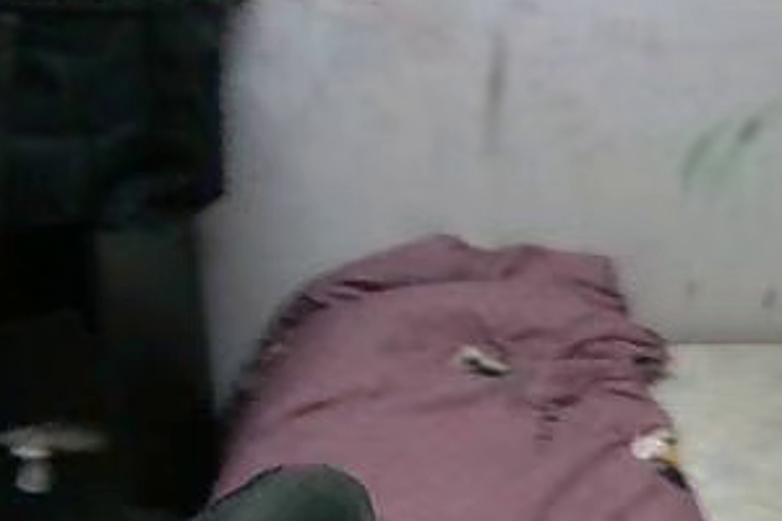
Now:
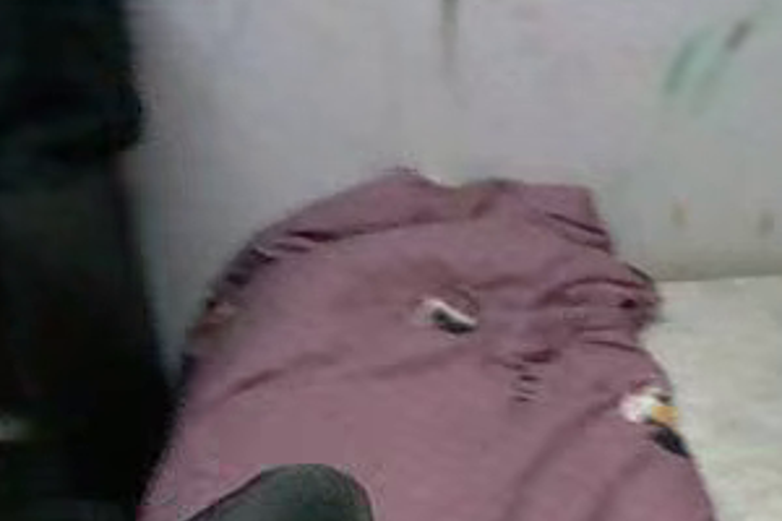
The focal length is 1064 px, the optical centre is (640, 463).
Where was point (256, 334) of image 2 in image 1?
[309, 369]
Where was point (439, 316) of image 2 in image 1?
[472, 362]
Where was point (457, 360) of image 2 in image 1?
[490, 400]
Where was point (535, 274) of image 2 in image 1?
[560, 330]
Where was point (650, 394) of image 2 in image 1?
[658, 437]
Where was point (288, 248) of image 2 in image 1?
[338, 296]
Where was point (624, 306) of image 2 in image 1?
[638, 362]
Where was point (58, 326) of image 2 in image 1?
[141, 352]
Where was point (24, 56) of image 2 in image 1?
[142, 119]
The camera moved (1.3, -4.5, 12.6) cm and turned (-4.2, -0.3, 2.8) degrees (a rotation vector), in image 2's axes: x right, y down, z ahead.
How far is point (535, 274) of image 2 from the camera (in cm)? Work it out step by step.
Match in image 1: (560, 330)
Lens distortion: small
Without the rotation = (560, 330) rotated by (4.2, 0.3, -2.8) degrees = (556, 254)
Shift in x = 556 - 535 = 21 px
Pixels from centre = 556 - 640 = -84 px
Depth = (focal length * move right - pixels from centre * move ahead) / shift = (1064 * 1.3 - (-84) * 12.6) / 21 = (1383.2 - (-1058.4)) / 21 = 2441.6 / 21 = 116.3 cm
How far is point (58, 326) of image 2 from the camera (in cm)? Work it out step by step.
Match in image 1: (141, 352)
Lens distortion: small
Without the rotation = (141, 352) rotated by (4.2, 0.3, -2.8) degrees = (136, 297)
Shift in x = 136 - 58 = 78 px
Pixels from centre = 136 - 640 = -504 px
Depth = (focal length * move right - pixels from centre * move ahead) / shift = (1064 * 1.3 - (-504) * 12.6) / 78 = (1383.2 - (-6350.4)) / 78 = 7733.6 / 78 = 99.1 cm
